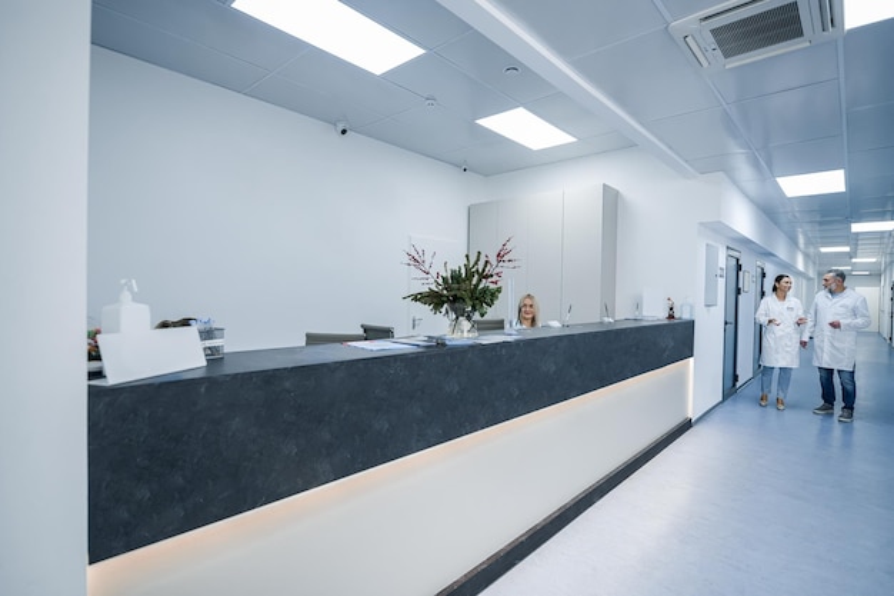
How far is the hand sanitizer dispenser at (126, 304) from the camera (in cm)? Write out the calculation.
Edge pixels: (126, 279), (126, 333)
True size ≈ 14.5 cm
Size in pixels = 333 - 279 = 54 px
Focal length ≈ 460 px
Distance = focal length * true size / size in pixels = 460 * 14.5 / 54 = 123.5 cm
